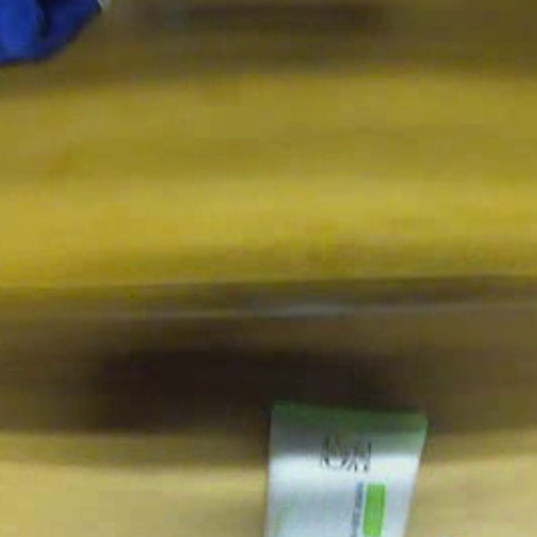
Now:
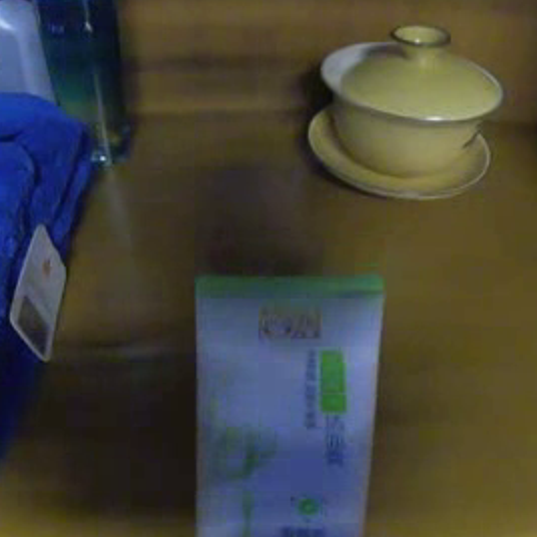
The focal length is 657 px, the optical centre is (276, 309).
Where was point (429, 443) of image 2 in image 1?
[466, 38]
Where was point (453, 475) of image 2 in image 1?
[494, 53]
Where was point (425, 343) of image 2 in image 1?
out of view
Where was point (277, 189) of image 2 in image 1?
out of view
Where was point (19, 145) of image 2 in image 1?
out of view
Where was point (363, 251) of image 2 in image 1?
out of view
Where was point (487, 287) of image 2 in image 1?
out of view
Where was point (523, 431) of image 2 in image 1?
out of view
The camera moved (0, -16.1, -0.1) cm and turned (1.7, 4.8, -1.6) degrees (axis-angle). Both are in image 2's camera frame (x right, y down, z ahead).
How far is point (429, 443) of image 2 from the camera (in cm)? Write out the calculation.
In image 1: (466, 38)
Lens distortion: too large to triangulate
Depth by eye ≈ 22.5 cm
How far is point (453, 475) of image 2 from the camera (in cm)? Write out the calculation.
In image 1: (494, 53)
Lens distortion: too large to triangulate
Depth by eye ≈ 21.5 cm
